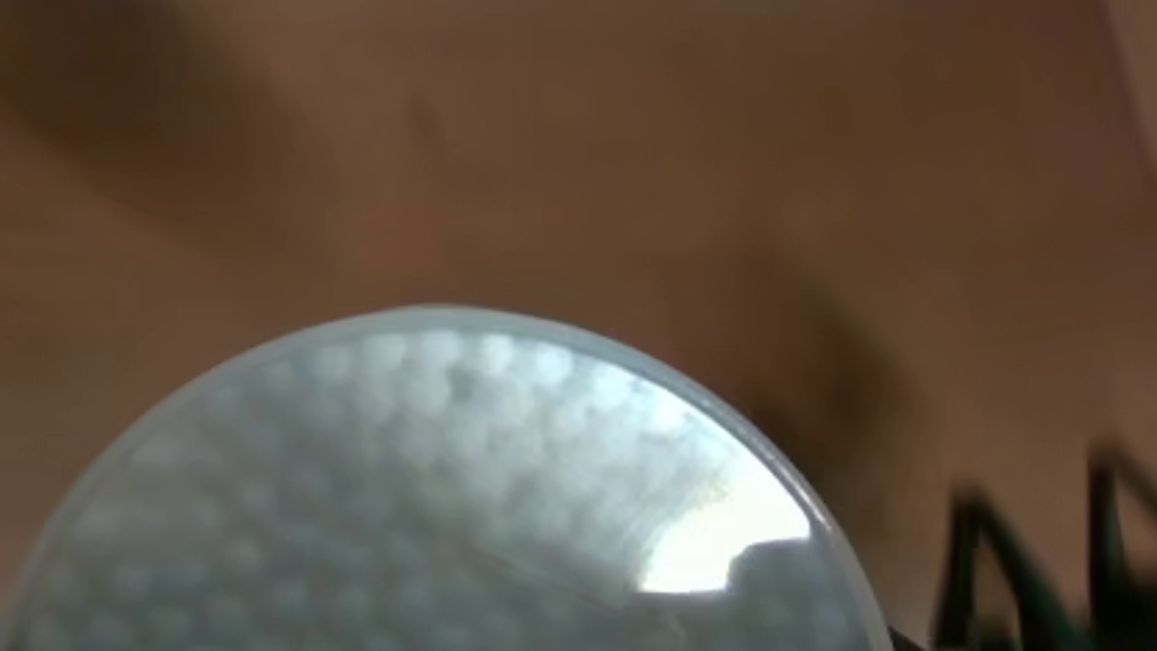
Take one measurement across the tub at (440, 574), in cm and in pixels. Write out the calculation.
Physical span ~ 7.3 cm
Edges: (23, 573), (860, 573)
Span in pixels = 860 - 23 = 837 px
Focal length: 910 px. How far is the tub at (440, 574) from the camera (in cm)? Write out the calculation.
Distance from the camera = focal length * physical span / span in pixels = 910 * 7.3 / 837 = 7.9 cm
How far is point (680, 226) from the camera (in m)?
0.576
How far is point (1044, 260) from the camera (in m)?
0.726
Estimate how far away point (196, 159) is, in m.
0.456
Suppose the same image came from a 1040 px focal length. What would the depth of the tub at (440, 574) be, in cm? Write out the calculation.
Distance from the camera = focal length * physical span / span in pixels = 1040 * 7.3 / 837 = 9.1 cm
